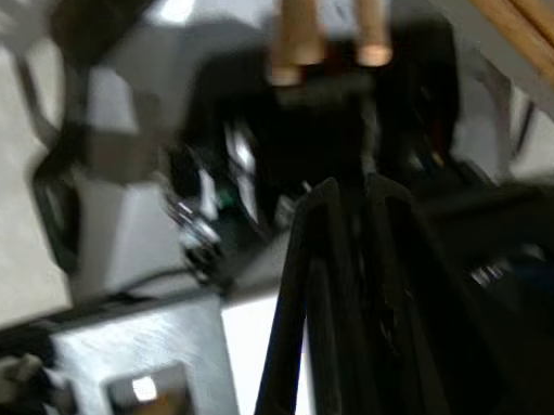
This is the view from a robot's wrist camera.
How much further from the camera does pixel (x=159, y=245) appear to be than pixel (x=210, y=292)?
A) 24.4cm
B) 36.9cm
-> A) 24.4cm
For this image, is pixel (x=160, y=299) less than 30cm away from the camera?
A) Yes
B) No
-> B) No
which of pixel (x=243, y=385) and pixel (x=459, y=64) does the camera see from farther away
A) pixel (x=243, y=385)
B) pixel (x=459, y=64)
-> B) pixel (x=459, y=64)
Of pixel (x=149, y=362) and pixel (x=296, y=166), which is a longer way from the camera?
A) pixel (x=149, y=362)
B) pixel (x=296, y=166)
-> B) pixel (x=296, y=166)
